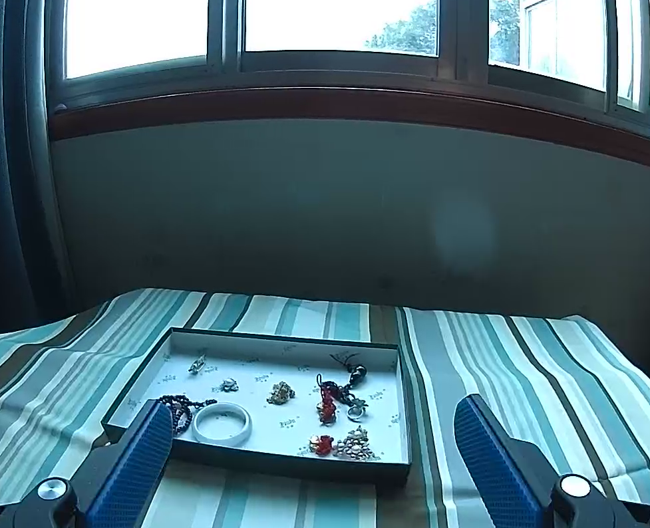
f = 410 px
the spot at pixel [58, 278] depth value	94.9 centimeters
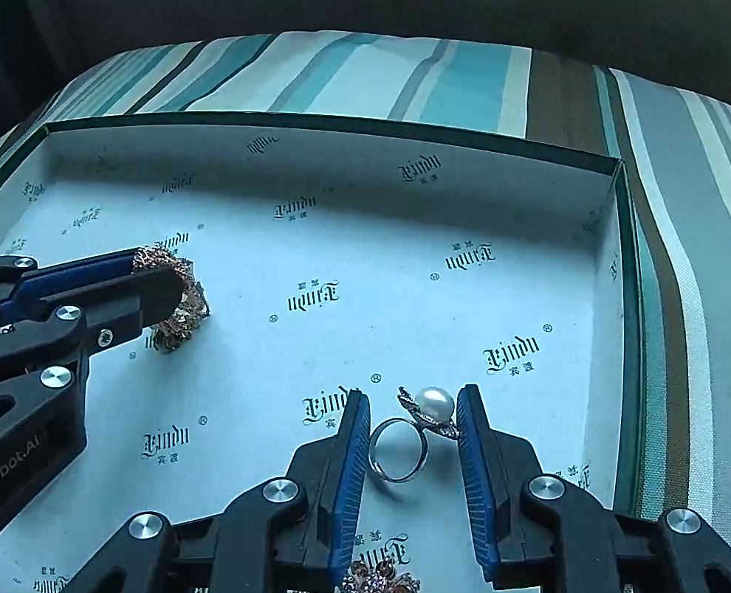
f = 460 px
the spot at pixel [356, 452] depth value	9.8 centimeters
